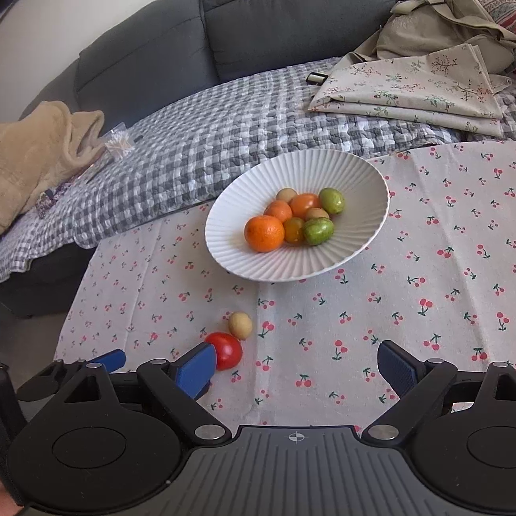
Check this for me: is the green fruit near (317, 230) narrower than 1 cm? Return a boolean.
False
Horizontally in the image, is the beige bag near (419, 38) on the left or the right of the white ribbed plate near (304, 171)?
Right.
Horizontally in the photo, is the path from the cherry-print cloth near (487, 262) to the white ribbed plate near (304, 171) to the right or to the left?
Left.
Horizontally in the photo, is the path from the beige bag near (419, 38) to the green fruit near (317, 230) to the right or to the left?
Left.
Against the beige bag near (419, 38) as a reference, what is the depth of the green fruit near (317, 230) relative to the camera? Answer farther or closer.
Closer.
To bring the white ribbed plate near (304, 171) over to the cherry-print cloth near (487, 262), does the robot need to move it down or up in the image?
Down.
